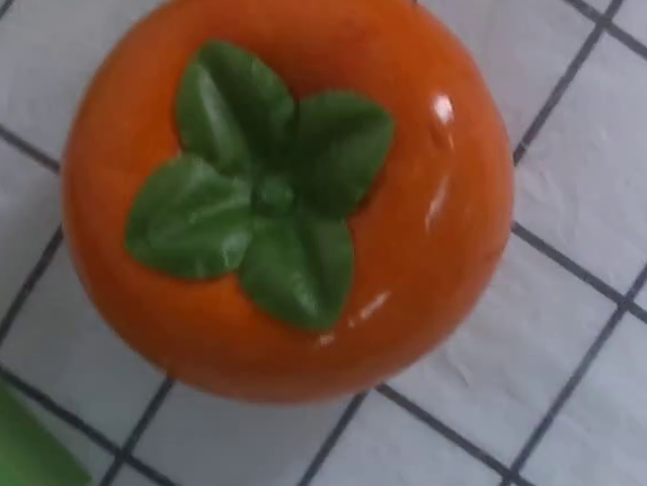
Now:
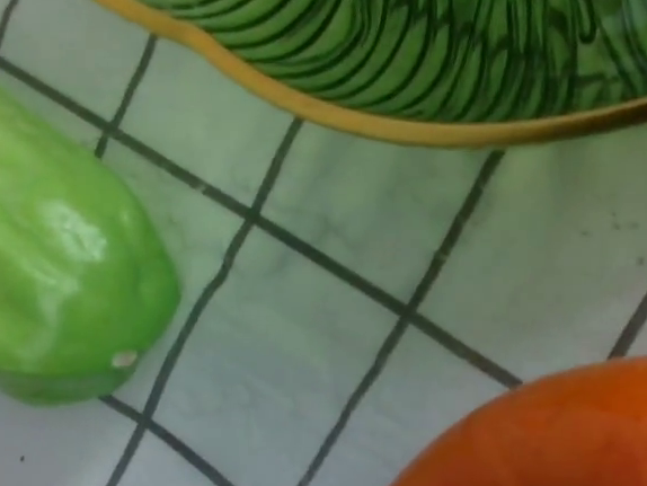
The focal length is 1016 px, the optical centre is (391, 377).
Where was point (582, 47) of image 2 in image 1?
out of view
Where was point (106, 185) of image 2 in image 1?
out of view
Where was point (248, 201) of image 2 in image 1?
out of view
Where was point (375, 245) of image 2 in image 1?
out of view
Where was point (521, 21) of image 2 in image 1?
out of view
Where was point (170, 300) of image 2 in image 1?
out of view
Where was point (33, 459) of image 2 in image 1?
out of view
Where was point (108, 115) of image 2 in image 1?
out of view
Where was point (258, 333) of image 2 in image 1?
out of view
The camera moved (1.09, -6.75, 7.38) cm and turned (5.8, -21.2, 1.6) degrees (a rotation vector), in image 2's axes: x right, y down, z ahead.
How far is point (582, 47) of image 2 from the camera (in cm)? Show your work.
In image 1: out of view, so can't triangulate
Depth by eye ≈ 15.7 cm
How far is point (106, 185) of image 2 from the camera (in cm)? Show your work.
In image 1: out of view, so can't triangulate
Depth by eye ≈ 18.6 cm
